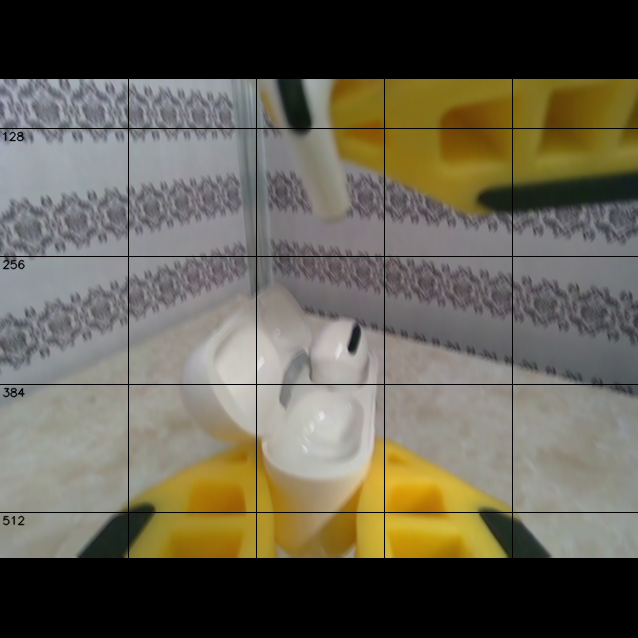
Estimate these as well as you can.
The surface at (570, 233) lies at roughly 20.4 in from the camera.
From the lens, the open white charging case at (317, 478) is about 2.6 in away.
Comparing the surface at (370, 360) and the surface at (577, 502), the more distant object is the surface at (577, 502).
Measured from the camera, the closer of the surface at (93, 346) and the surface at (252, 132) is the surface at (93, 346).
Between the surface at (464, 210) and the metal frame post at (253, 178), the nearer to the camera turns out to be the surface at (464, 210).
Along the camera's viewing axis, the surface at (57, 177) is 19.8 in out.
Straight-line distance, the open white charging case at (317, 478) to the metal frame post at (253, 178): 30.1 in.
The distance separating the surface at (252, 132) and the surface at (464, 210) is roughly 29.5 in.
